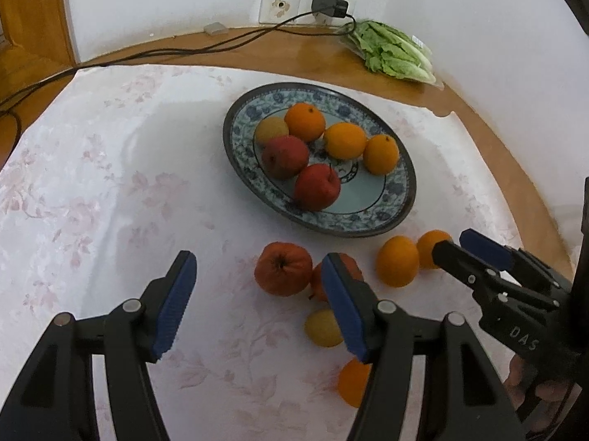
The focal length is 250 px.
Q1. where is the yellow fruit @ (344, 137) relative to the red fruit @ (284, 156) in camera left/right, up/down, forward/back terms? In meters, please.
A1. 0.051 m to the right; 0.020 m up; 0.023 m forward.

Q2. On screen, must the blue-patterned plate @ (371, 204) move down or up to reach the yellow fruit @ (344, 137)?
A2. Up.

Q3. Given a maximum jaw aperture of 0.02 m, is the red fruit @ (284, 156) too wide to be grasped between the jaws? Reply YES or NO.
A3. YES.

